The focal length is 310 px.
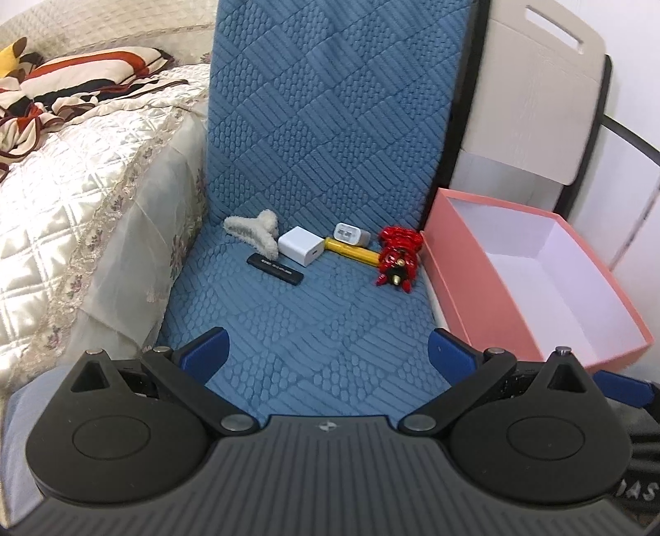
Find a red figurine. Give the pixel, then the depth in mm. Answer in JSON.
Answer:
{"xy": [398, 254], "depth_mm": 433}

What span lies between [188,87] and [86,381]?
73.1 cm

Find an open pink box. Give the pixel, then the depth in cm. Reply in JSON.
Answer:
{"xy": [532, 285], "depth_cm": 46.9}

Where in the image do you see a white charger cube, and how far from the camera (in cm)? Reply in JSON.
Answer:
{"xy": [300, 246], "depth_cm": 44.0}

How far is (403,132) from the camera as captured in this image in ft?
1.372

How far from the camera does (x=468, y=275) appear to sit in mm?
348

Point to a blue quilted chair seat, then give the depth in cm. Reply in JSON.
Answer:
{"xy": [313, 330], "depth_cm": 35.5}

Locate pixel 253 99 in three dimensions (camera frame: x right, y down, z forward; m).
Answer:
(-0.117, -0.237, 0.400)

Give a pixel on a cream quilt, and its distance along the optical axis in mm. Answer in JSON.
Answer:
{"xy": [82, 186], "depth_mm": 253}

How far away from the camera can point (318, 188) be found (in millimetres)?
473

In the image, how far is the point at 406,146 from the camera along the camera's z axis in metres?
0.428

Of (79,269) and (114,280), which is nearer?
(79,269)

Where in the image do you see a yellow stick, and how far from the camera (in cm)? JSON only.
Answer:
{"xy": [352, 252], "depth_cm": 46.3}

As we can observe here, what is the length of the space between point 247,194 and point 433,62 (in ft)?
1.163

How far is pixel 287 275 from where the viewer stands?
1.351 feet

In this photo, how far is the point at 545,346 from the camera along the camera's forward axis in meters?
0.369

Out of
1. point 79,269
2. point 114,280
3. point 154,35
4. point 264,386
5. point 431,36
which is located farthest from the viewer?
point 154,35

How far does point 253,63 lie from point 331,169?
0.205 meters

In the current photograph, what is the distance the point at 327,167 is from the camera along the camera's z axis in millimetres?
457

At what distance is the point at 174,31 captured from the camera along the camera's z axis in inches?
32.61

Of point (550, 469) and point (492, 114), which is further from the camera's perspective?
point (492, 114)

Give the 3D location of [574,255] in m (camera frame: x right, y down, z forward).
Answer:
(0.441, -0.007, 0.435)

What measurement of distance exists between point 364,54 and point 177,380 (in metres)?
0.446
